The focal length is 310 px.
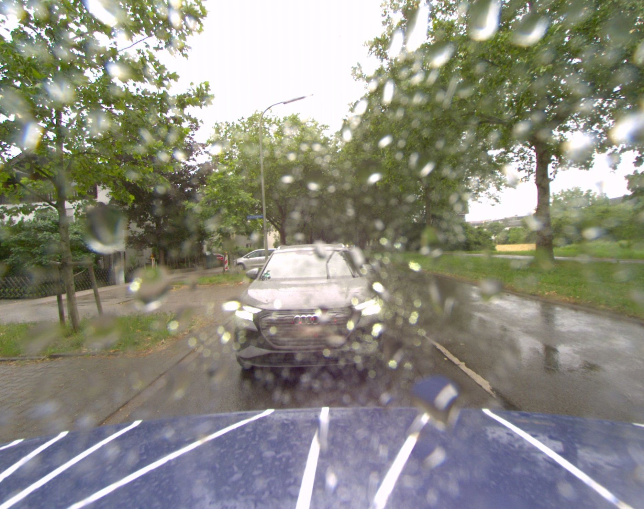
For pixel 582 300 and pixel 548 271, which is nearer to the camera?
pixel 582 300

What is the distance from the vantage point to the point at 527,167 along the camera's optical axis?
723 inches

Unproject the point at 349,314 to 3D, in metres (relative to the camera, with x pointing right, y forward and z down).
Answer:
(0.31, 3.50, 0.67)

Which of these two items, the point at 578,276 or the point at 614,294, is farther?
the point at 578,276

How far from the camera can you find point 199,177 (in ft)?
69.2

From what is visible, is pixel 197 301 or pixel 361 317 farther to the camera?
pixel 197 301

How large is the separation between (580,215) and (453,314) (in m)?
51.3

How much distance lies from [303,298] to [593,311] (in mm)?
6616

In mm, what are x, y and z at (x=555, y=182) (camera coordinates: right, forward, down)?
(9057, 11950, -2780)

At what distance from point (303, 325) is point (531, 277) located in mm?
10617

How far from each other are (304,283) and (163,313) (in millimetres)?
5078

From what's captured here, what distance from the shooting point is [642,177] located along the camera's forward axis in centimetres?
2359

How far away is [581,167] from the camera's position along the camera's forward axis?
17173 mm

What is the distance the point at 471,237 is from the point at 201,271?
1582 inches

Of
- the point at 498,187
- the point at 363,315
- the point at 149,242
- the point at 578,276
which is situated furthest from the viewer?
the point at 498,187

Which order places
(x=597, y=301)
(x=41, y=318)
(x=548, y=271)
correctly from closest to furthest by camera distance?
(x=597, y=301), (x=41, y=318), (x=548, y=271)

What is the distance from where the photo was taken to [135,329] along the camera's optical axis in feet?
21.3

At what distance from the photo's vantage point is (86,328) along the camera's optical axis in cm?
643

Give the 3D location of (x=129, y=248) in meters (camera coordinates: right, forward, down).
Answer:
(-13.33, 21.88, -0.44)

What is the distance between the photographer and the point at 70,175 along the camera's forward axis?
6.19m

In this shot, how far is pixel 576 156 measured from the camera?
16364mm

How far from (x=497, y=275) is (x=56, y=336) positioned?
1331cm

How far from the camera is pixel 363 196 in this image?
40824 millimetres
